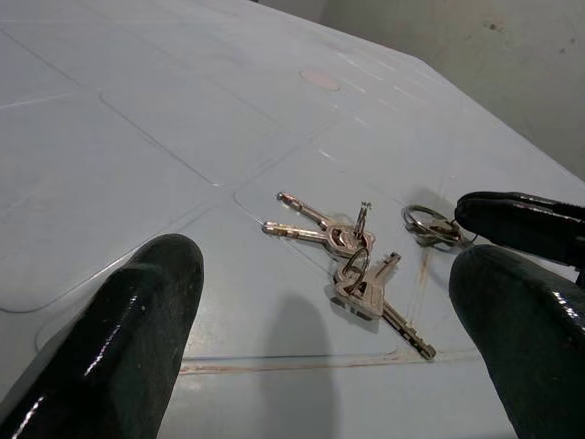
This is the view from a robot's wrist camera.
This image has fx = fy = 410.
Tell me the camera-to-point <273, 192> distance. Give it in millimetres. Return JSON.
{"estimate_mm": 230}
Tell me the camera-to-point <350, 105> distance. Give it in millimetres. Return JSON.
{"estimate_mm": 422}
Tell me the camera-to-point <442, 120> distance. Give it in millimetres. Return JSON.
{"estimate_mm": 523}
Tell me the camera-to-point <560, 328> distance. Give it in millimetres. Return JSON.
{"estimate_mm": 65}
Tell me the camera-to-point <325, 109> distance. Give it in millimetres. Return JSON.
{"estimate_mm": 380}
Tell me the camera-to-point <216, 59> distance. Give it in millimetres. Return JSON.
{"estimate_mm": 384}
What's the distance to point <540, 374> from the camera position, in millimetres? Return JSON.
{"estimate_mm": 69}
